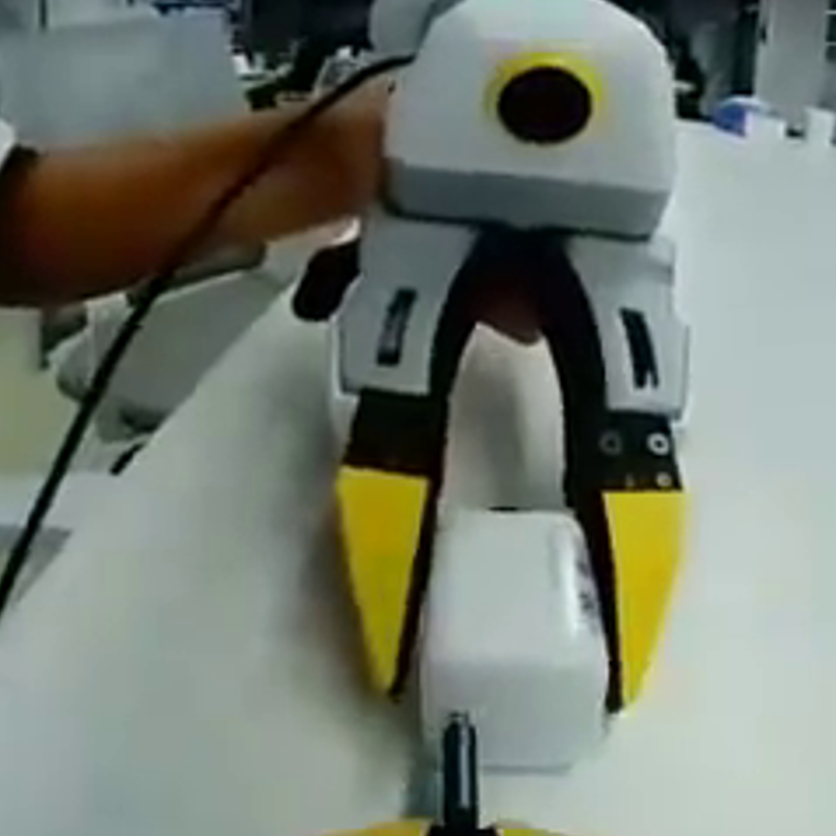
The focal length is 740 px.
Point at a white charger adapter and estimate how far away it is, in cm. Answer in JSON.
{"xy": [508, 624], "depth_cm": 14.7}
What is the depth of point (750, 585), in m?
0.204
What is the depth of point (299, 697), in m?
0.171
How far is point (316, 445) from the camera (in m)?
0.268
